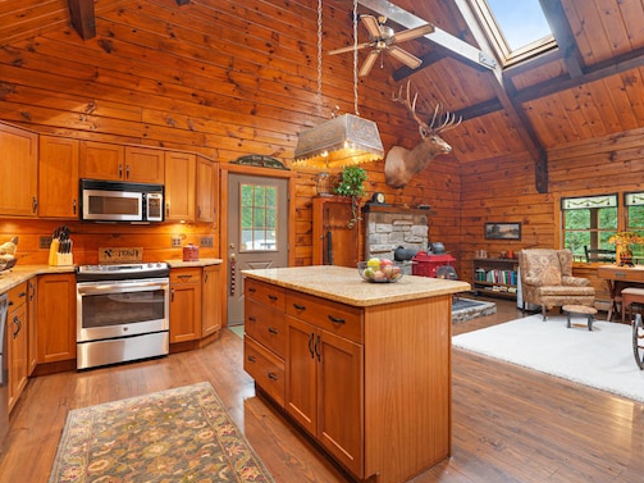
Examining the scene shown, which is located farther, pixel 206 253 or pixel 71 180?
pixel 206 253

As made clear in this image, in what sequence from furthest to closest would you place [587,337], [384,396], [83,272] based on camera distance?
1. [587,337]
2. [83,272]
3. [384,396]

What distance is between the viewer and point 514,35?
5.45 meters

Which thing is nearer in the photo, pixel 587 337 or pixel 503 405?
pixel 503 405

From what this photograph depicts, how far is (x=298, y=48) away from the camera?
18.1 feet

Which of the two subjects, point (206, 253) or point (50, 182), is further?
point (206, 253)

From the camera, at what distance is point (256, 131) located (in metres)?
5.07

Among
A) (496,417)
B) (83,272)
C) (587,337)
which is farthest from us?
(587,337)

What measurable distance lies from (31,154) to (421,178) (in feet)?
20.5

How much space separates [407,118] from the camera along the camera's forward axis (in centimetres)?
701

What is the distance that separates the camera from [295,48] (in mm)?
5462

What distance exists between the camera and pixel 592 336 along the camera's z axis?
4.20m

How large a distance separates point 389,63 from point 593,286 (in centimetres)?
533

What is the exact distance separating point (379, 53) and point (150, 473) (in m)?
3.75

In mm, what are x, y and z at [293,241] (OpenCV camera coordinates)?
(-438, 6, 5370)

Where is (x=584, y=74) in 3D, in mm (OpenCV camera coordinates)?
(3840, -2432, 5128)

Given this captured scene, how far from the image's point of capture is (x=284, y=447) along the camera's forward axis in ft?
6.70

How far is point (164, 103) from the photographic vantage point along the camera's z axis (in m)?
4.40

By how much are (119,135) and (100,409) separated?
305cm

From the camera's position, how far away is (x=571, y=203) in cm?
630

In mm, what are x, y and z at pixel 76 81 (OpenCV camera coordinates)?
(-2724, -1767, 3904)

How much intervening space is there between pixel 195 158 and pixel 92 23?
5.44 feet

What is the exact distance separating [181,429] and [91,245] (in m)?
2.59
